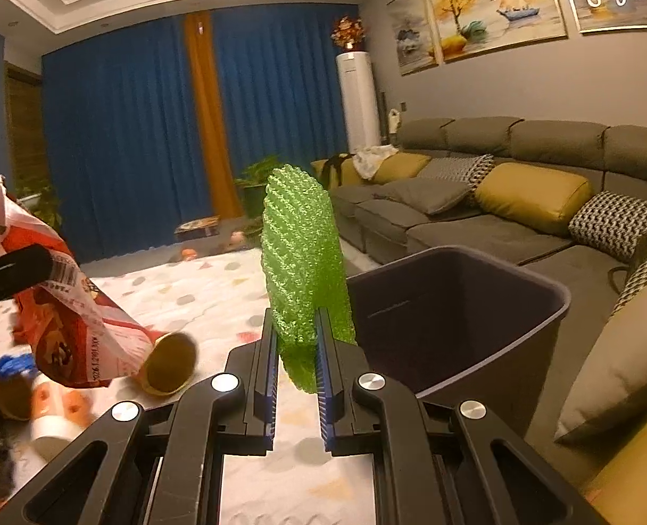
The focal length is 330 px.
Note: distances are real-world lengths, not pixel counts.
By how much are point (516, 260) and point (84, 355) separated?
1284mm

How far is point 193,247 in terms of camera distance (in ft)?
5.124

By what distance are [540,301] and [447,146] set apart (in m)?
2.259

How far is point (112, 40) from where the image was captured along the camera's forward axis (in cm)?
228.0

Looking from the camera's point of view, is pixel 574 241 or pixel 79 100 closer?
pixel 574 241

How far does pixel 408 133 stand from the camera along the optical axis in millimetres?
2676

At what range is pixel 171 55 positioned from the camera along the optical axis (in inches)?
101.04

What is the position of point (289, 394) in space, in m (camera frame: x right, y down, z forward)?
(-0.031, 0.127, 0.299)

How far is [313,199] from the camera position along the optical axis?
0.555 feet

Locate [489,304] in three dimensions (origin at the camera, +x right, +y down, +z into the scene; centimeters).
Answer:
(20.2, 5.4, 36.2)

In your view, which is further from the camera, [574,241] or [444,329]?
[574,241]

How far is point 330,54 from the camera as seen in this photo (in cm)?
307.3

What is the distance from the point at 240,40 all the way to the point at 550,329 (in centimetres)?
358.0

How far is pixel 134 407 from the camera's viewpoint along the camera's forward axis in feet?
0.212

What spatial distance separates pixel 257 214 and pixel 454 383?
4.263ft

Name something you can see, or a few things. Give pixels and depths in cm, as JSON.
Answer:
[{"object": "dark bin", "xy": [457, 318], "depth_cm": 42.6}]

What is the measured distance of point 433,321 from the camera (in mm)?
446

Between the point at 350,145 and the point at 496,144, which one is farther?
the point at 350,145
